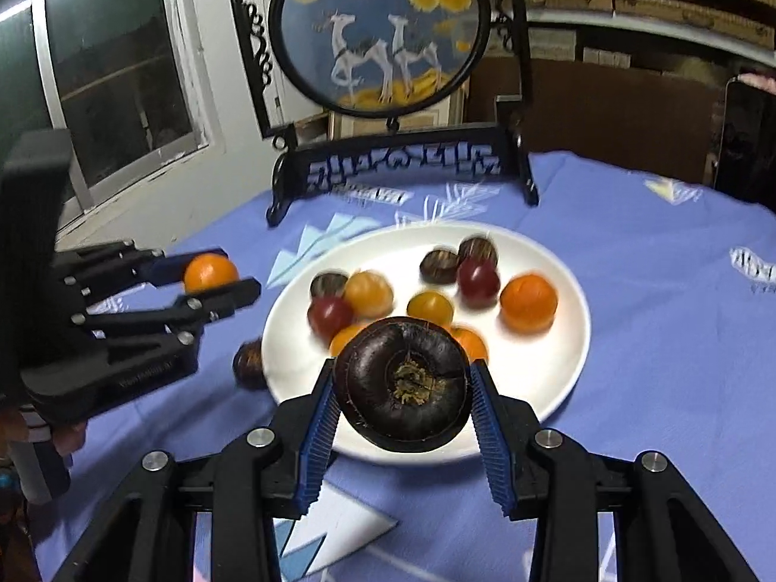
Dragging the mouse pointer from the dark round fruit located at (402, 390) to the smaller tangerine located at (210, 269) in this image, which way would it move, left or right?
left
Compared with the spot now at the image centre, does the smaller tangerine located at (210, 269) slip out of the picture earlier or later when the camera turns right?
earlier
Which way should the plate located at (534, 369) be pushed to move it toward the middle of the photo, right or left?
left
